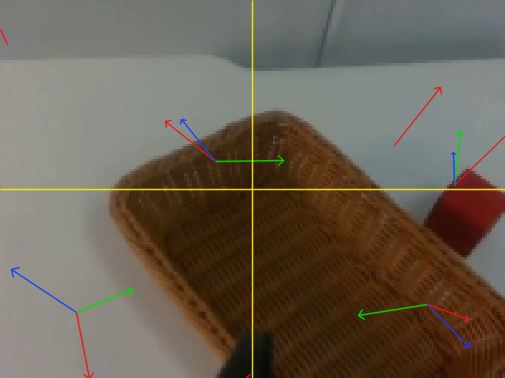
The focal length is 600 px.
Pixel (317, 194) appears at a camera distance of 53.6 cm.
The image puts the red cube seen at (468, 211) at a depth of 51.8 cm.
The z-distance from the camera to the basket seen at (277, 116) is 54.0 cm.
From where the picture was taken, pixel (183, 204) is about 51.5 cm away.
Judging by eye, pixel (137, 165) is 56.7 cm from the camera.
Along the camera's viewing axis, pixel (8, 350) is 44.1 cm out.
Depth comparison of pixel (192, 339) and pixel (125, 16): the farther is pixel (125, 16).
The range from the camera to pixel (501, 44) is 77.7 cm.
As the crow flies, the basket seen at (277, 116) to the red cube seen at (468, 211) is 18.6 cm.
